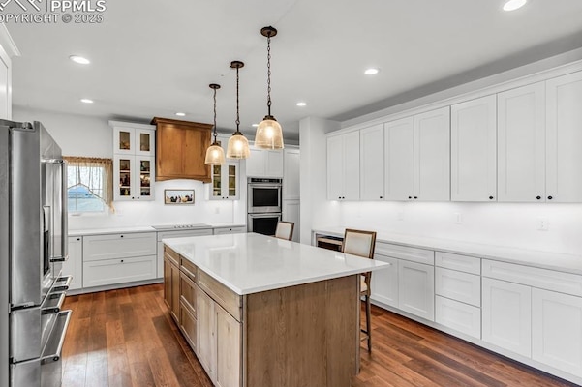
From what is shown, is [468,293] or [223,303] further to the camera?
[468,293]

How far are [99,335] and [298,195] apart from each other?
409 centimetres

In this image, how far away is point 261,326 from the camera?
1825 mm

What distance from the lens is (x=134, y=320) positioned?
3.48 m

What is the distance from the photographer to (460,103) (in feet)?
10.5

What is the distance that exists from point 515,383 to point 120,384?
9.50 feet

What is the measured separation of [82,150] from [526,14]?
18.3ft

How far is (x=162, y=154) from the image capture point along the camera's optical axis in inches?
198

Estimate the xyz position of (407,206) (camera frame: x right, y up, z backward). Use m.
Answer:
(1.53, -0.17, -4.12)

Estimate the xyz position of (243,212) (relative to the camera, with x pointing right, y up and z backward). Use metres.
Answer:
(-0.90, -0.36, -5.97)

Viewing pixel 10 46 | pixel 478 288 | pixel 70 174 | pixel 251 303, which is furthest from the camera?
pixel 70 174

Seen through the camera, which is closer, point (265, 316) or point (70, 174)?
point (265, 316)

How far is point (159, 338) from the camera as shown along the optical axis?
3.05 meters

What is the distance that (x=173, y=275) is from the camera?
10.6ft

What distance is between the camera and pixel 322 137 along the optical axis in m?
5.10

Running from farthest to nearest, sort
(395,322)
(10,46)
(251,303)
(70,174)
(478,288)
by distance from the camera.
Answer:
(70,174)
(395,322)
(478,288)
(10,46)
(251,303)

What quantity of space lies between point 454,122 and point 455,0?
1.51 meters

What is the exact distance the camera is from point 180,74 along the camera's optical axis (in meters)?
3.25

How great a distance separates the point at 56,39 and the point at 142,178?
2.83 meters

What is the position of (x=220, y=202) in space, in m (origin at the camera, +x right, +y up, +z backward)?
(-1.34, -0.18, -5.97)

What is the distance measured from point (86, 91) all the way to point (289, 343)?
12.2 ft

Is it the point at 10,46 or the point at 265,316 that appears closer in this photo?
the point at 265,316

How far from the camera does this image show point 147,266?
4.79 metres
